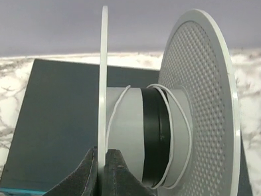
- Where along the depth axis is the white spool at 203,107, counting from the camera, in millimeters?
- 160 mm
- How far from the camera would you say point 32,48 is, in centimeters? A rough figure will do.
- 62 cm
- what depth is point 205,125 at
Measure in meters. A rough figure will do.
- 0.15 m
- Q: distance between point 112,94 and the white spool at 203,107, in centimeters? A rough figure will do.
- 6 cm
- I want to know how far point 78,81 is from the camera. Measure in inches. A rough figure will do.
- 22 in
